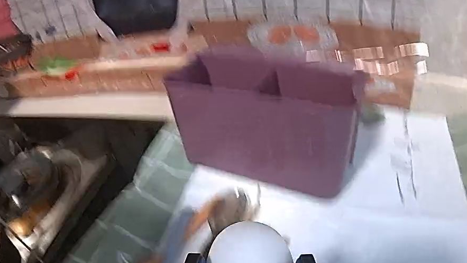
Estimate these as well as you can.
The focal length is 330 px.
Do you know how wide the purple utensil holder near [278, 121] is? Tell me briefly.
It measures about 4.9 inches.
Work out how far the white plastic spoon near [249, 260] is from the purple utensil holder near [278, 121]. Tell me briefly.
About 6.8 inches apart.
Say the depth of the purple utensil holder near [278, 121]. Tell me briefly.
Looks like 10.6 inches.
